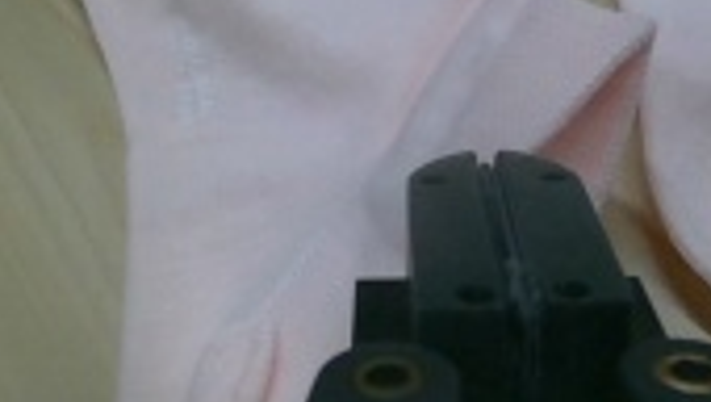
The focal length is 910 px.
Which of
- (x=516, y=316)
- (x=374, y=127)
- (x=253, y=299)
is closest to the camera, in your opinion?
(x=516, y=316)

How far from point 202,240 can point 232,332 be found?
26 mm

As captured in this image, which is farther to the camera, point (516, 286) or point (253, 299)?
point (253, 299)

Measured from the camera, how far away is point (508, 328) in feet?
0.258

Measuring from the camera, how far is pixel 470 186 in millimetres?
99

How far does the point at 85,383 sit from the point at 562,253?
0.319ft

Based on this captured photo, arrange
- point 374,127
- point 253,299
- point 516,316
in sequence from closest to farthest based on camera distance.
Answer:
1. point 516,316
2. point 253,299
3. point 374,127

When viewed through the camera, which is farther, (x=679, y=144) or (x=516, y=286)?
(x=679, y=144)

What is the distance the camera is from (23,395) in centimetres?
15.5

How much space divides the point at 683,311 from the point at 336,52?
0.255ft

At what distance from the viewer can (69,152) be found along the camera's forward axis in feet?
0.600

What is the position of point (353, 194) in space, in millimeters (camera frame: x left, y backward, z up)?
(0, -154, 1)

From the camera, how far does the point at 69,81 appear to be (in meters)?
0.195

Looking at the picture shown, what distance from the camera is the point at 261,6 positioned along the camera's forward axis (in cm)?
17.7

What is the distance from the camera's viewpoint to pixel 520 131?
0.405 feet

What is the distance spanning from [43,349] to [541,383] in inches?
4.18

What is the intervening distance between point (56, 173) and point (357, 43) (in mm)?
64

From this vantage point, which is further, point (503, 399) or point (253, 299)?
point (253, 299)

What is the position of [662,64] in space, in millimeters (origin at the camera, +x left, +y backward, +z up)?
(-56, -162, 25)

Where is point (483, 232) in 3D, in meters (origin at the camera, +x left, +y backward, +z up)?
(-0.013, -0.089, -0.003)

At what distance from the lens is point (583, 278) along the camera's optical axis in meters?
0.080

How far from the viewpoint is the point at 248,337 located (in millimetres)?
134
